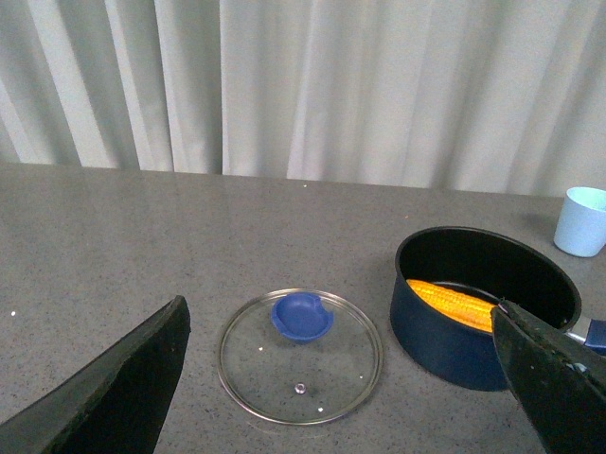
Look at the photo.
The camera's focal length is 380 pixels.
### please estimate depth for the surface at (x=73, y=265)
(Unit: cm) Use a full sentence.
The surface at (x=73, y=265) lies at roughly 50.7 cm from the camera.

### which one is more distant the surface at (x=376, y=176) or the surface at (x=402, y=387)
Use a full sentence.
Of the surface at (x=376, y=176) and the surface at (x=402, y=387), the one with the larger depth is the surface at (x=376, y=176).

### Range to the surface at (x=517, y=131), in cm? Use a full sentence.
The estimated depth of the surface at (x=517, y=131) from the camera is 65.1 cm.

### How much more distant from the viewpoint is the surface at (x=395, y=20) than the surface at (x=33, y=342), in cm? Use a full sentence.
Seen from the camera, the surface at (x=395, y=20) lies further off than the surface at (x=33, y=342) by about 18.1 cm.

### How far does the surface at (x=521, y=58) lie from the point of view of this shot, in cm? Use a full sentence.
Relative to the camera, the surface at (x=521, y=58) sits at a depth of 58.4 cm.

